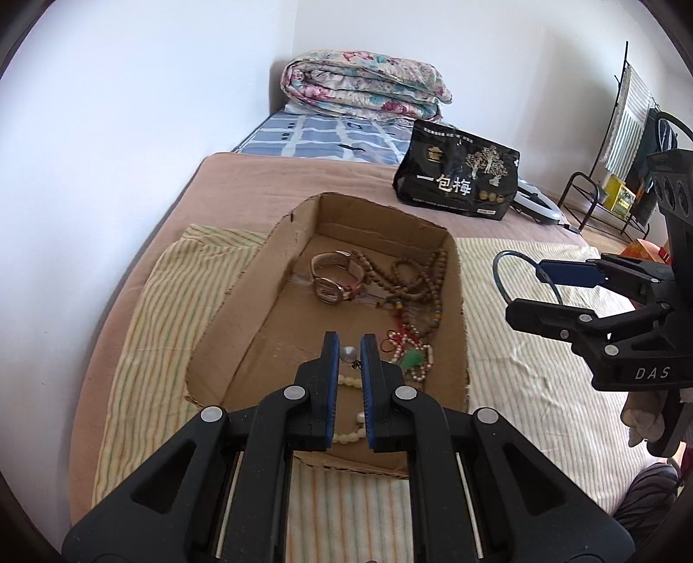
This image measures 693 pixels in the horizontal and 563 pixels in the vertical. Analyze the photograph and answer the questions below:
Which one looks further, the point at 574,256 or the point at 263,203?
the point at 574,256

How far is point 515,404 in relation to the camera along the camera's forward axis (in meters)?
0.20

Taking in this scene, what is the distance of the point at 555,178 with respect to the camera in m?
1.66

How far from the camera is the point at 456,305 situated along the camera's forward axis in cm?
21.9

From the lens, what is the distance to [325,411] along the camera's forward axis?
7.4 centimetres

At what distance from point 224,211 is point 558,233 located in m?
0.72

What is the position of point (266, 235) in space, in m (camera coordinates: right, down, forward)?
(-0.103, -0.048, 0.326)

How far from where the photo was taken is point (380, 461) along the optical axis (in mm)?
161

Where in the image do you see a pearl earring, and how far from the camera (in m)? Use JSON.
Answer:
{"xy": [348, 353], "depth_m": 0.221}

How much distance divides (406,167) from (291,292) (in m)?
0.29

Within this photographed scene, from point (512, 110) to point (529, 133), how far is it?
0.25 meters

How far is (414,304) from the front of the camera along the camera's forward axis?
10.74 inches

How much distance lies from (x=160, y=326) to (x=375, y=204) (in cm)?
26.4

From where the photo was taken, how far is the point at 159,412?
6.11 inches

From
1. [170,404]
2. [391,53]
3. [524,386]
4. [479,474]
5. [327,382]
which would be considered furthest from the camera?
[391,53]

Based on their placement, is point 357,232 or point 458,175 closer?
point 357,232

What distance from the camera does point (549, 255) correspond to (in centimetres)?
41.0

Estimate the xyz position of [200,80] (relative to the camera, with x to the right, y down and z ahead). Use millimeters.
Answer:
(-279, -365, 350)
